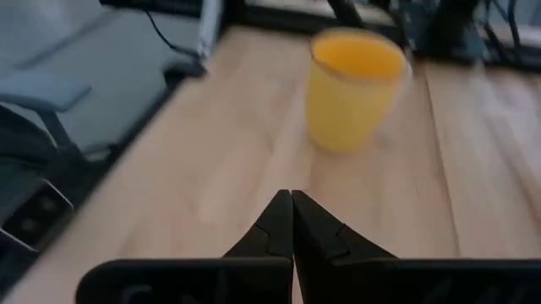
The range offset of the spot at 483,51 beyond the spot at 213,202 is 169 millimetres.
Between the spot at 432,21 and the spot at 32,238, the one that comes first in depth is the spot at 32,238.
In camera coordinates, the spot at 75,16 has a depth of 2218 millimetres.
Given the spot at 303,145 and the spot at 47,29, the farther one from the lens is the spot at 47,29.
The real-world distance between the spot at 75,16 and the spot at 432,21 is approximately 2719 millimetres.
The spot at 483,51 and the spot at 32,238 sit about 604 millimetres from each other.
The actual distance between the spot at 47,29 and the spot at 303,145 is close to 2624 millimetres.
